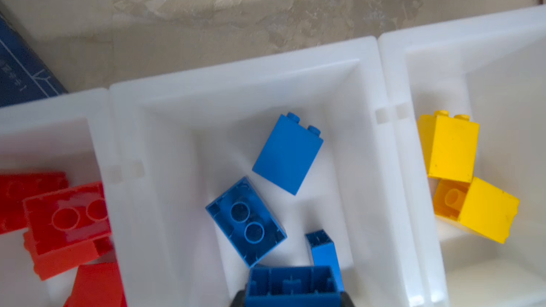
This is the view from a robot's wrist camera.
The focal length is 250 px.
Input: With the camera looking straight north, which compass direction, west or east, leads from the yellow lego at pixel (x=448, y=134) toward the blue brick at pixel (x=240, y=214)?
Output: west
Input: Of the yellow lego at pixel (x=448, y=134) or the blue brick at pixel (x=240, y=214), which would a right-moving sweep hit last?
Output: the yellow lego
